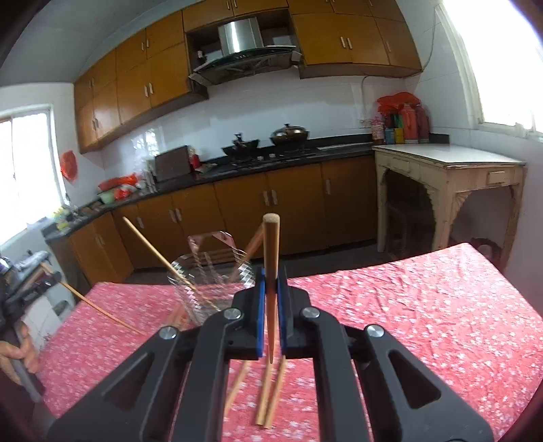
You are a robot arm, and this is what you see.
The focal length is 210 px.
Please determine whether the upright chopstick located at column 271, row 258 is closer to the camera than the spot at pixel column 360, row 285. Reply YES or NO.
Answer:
YES.
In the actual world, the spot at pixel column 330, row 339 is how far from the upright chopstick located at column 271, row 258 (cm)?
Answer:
Around 5 cm, point to point.
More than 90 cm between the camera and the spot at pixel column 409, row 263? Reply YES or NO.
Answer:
NO.
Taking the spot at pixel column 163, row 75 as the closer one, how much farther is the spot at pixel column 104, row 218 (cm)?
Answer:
My estimate is 21 cm.
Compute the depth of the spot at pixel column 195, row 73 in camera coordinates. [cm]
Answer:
That's 123 cm.
